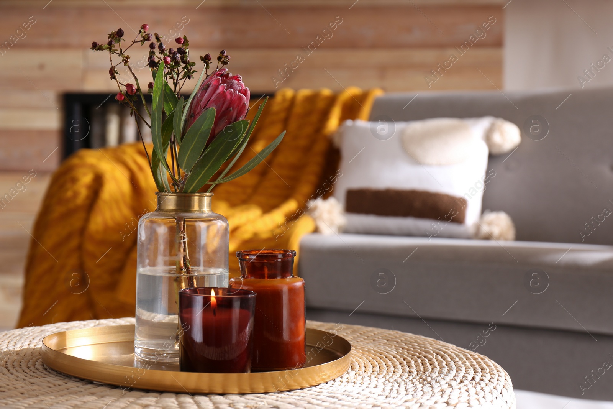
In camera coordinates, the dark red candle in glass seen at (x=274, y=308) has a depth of 0.87m.
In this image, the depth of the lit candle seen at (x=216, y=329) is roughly 0.82m.
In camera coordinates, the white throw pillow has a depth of 2.02m.
